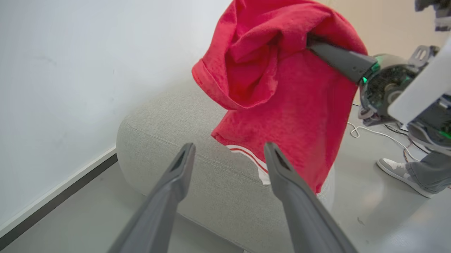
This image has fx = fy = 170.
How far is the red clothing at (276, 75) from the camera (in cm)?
18.2
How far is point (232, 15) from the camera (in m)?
0.174
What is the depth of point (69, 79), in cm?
47.6
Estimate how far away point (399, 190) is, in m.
0.762
